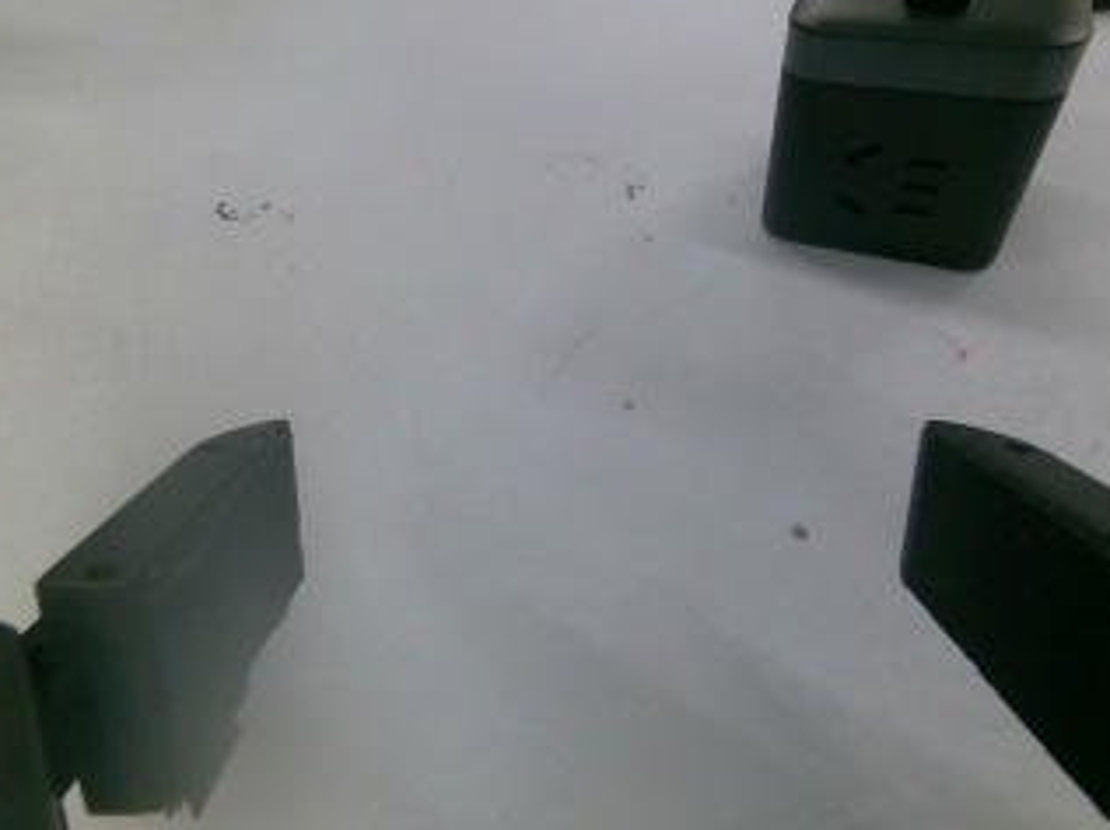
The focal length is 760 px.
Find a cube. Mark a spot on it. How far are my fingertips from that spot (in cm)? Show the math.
Where the fingertips would meet: at (591, 453), depth ≈ 11.2 cm
Cube: at (922, 138), depth ≈ 17.1 cm
Ahead = object depth - fingertip depth = 17.1 - 11.2 = 5.9 cm
Right of the fingertips ≈ 8.0 cm
Down from the fingertips ≈ -6.8 cm
Distance = √(ahead² + right² + down²) = √(5.9² + 8.0² + (-6.8)²) = 12.0 cm
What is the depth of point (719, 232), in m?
0.211
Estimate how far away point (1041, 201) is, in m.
0.207
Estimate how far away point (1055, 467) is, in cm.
8.2
